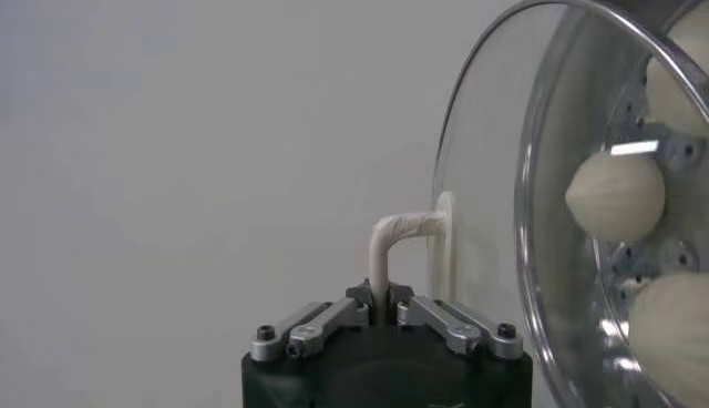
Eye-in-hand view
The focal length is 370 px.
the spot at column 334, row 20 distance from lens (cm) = 52.5
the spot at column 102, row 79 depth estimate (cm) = 53.9
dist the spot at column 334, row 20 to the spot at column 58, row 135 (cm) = 44.8
